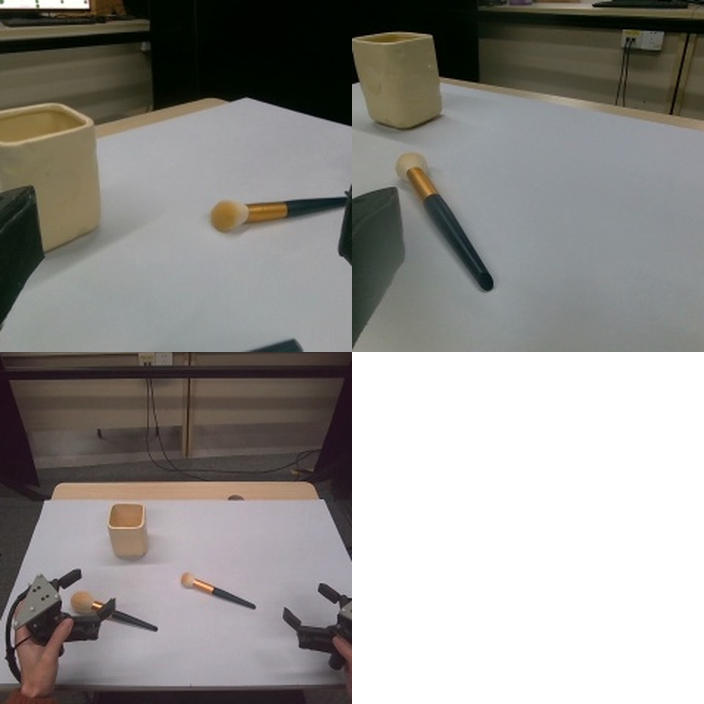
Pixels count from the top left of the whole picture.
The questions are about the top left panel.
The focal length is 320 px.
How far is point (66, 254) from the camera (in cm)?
28.2
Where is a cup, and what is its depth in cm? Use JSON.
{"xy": [43, 172], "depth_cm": 24.3}
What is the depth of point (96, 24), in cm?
163.1
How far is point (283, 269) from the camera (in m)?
0.272
